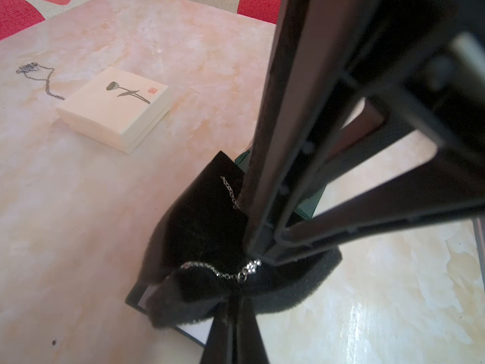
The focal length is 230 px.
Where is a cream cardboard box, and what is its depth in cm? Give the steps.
Pixel: (120, 104)
Edges: (98, 140), (128, 72)
Apparent size = sqrt((128 - 98)^2 + (140 - 72)^2) = 74 px
True size ≈ 9.0 cm
Distance from the camera = focal length * true size / apparent size = 230 * 9.0 / 74 = 28.0 cm
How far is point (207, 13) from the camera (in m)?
0.492
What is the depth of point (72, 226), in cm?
21.3
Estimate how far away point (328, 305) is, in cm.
18.7
